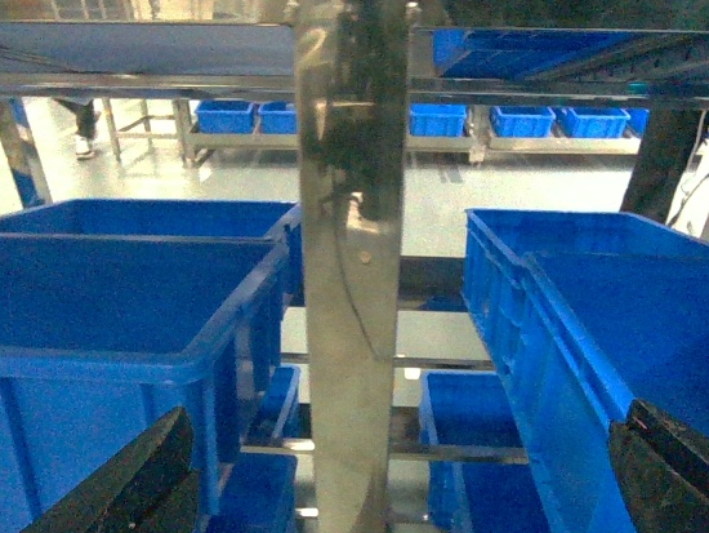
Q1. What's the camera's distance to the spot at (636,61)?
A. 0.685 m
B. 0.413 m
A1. B. 0.413 m

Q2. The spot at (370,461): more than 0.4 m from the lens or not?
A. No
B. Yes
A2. A. No

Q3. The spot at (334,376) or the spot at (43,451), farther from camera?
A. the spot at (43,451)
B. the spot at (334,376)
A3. A. the spot at (43,451)

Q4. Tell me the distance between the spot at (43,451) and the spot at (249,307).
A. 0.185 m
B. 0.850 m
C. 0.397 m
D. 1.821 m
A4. A. 0.185 m

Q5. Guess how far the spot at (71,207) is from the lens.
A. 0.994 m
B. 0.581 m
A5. A. 0.994 m

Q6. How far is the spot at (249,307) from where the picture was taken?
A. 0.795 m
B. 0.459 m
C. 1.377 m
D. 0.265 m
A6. B. 0.459 m

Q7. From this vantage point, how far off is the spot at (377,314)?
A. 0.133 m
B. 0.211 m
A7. B. 0.211 m

